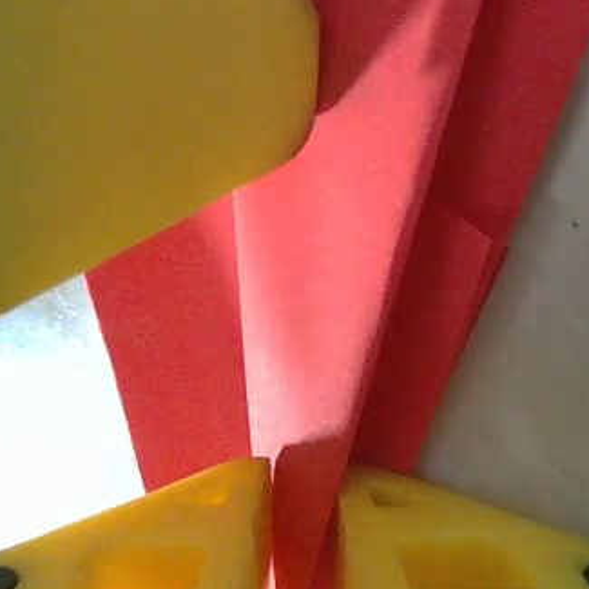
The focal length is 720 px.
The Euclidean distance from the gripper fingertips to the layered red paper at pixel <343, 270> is 3.3 centimetres.
